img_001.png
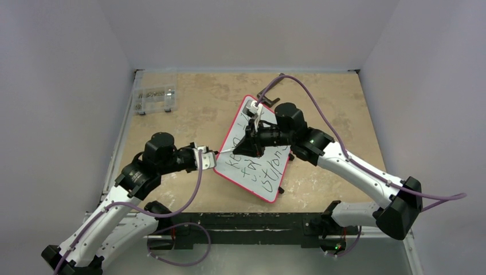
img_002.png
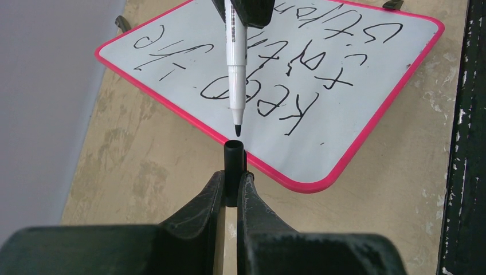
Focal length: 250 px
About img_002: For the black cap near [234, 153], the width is 1.0 centimetres.
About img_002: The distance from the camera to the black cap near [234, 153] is 13.2 centimetres.
